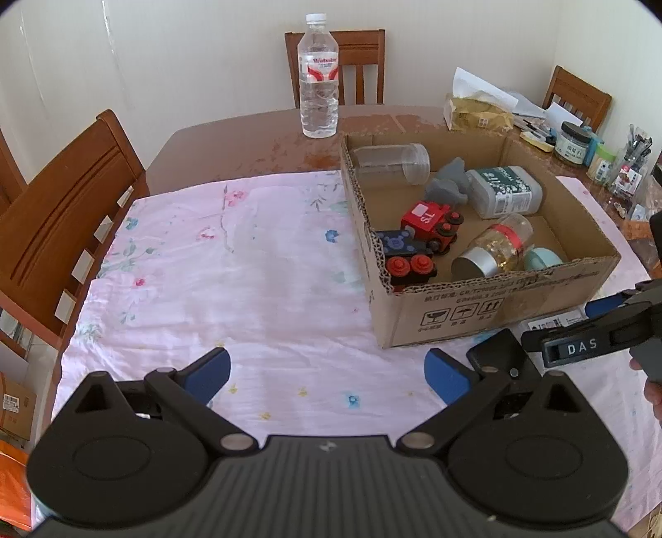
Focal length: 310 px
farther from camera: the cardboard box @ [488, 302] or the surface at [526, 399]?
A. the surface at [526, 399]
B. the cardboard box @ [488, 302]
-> B.
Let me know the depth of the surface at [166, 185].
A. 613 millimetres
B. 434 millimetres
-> B.
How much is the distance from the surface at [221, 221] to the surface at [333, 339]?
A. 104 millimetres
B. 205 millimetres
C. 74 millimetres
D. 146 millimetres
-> B.
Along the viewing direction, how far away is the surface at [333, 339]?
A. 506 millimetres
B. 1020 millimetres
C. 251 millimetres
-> C.
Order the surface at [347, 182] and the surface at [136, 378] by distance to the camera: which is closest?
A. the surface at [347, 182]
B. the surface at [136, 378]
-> B.
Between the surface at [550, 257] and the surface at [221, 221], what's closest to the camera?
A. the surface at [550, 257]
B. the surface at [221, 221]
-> A.
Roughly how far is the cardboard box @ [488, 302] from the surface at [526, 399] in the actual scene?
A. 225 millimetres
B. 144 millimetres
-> B.
